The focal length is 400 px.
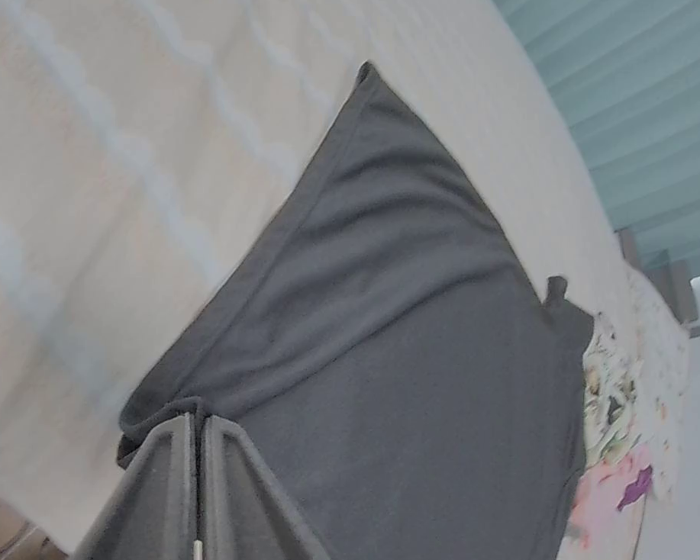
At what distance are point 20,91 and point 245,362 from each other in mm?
167

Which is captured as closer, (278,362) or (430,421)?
(278,362)

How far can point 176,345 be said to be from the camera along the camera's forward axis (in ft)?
0.530

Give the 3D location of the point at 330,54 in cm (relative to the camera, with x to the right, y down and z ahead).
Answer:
(-0.6, -18.2, 30.0)

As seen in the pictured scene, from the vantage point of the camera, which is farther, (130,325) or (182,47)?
(182,47)

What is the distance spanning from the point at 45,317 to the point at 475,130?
0.521 metres

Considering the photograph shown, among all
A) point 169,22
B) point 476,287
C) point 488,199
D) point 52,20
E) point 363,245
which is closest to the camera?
point 52,20

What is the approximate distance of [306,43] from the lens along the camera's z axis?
11.07 inches

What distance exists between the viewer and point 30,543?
1.220ft

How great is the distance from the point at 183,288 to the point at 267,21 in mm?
214

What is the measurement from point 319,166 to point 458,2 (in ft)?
2.320

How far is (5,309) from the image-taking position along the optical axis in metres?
0.110

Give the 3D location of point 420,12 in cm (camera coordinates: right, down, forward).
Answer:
(12.6, -36.7, 51.1)

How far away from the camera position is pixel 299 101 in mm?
255

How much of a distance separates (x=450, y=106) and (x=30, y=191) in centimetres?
45.8

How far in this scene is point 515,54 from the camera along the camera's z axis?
0.985 meters

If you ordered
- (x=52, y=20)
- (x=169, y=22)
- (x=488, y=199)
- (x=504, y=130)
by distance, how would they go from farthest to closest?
(x=504, y=130) → (x=488, y=199) → (x=169, y=22) → (x=52, y=20)

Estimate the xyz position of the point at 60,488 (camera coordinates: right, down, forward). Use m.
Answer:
(-0.106, 0.090, 0.122)

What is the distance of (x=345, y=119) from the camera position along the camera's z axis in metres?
0.286

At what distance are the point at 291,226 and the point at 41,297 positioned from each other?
0.135 metres

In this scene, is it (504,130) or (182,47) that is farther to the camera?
(504,130)

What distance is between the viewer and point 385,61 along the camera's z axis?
371 mm

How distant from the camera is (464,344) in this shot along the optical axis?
318 mm
